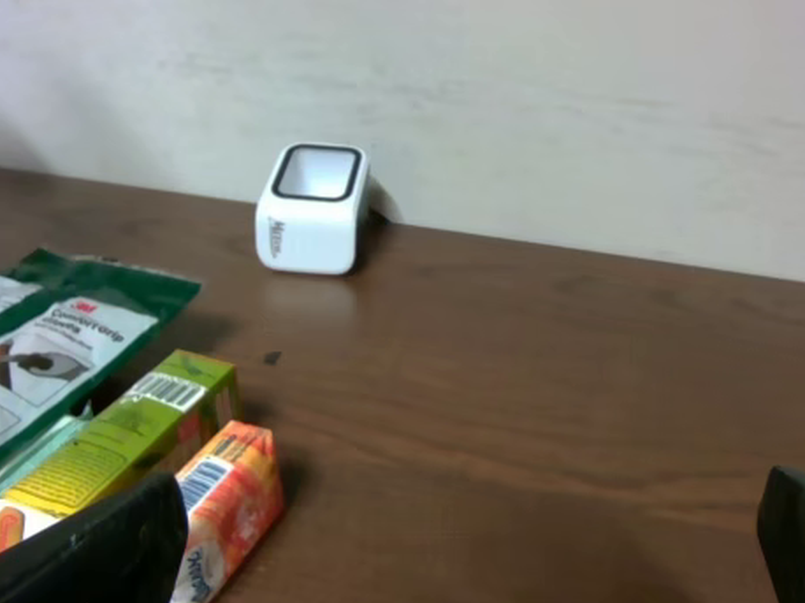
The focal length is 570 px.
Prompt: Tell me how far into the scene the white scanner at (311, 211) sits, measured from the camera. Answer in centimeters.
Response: 48.5 cm

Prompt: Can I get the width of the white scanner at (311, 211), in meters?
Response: 0.091 m

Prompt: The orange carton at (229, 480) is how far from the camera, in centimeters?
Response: 24.0 cm

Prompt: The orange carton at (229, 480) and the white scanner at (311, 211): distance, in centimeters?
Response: 29.3 cm

